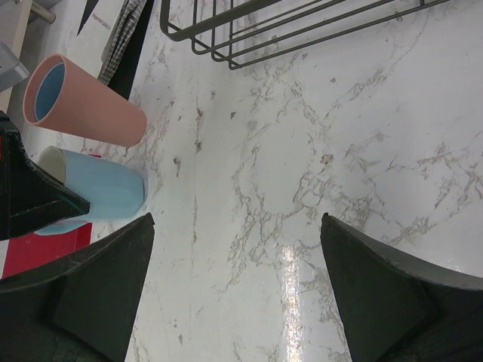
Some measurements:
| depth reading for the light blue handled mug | 35 cm |
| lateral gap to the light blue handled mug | left: 15 cm |
